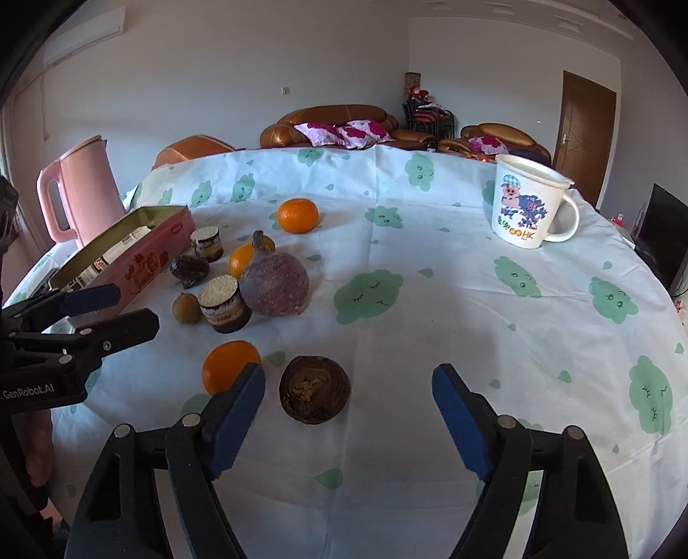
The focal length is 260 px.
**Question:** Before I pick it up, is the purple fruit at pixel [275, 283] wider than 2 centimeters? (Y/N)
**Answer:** Y

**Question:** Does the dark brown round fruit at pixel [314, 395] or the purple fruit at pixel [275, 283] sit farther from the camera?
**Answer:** the purple fruit

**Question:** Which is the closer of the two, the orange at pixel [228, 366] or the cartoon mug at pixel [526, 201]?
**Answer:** the orange

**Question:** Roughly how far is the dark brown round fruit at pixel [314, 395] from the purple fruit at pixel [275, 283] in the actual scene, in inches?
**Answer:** approximately 3 inches

